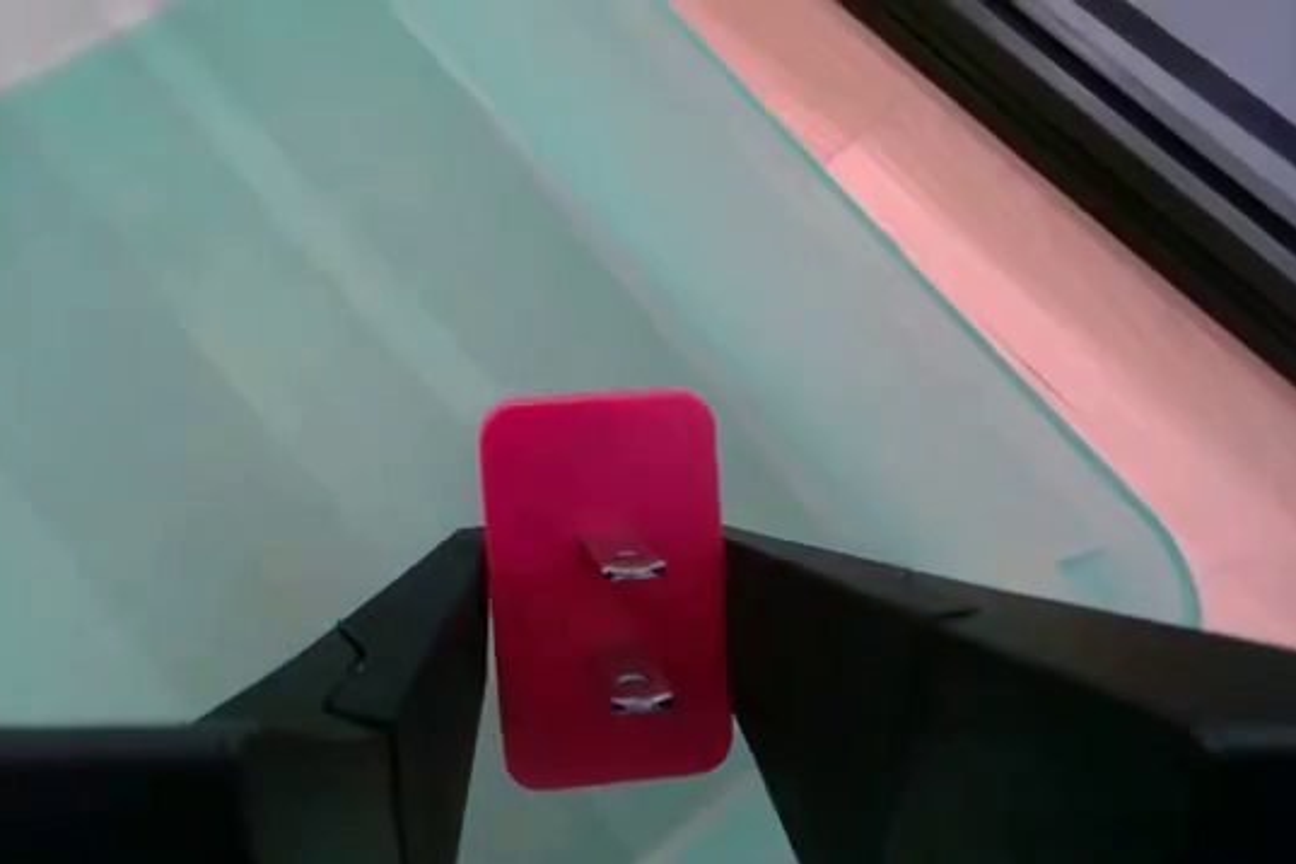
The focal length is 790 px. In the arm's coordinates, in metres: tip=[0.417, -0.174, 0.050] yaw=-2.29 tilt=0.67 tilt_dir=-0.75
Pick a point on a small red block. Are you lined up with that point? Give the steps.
Small red block: at (602, 580)
Where the gripper would land if lowered straight down: (608, 566)
Offset right in the image ≈ -0.002 m
Offset up in the image ≈ -0.003 m
Image right, in the arm's axes = (cos(yaw), sin(yaw)) = (cos(-2.29), sin(-2.29)) = (-0.659, -0.752)
Image up, in the arm's axes = (-sin(yaw), cos(yaw)) = (0.752, -0.659)
Move = offset right × image right + offset up × image up = -0.002 × (-0.659, -0.752) + (-0.003) × (0.752, -0.659) = (-0.001, 0.003) m
New position = tip + move = (0.417, -0.174) + (-0.001, 0.003) = (0.416, -0.171) m
Length of the move = √((-0.001)² + 0.003²) = 0.003 m
Lined up (within 0.02 m)? 0.003 < 0.02, so yes
